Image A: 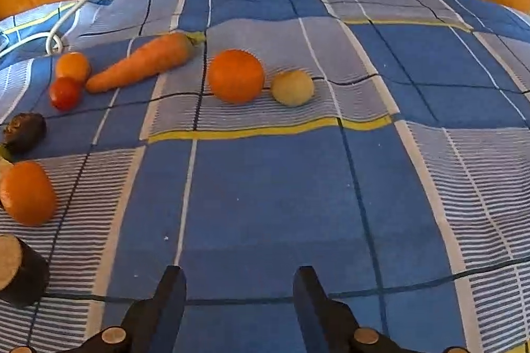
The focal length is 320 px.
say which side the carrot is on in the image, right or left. Left
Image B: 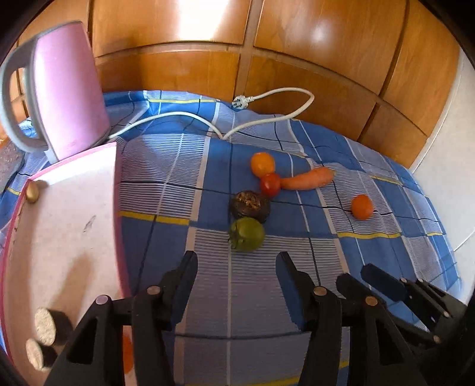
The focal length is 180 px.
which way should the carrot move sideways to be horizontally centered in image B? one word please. Left
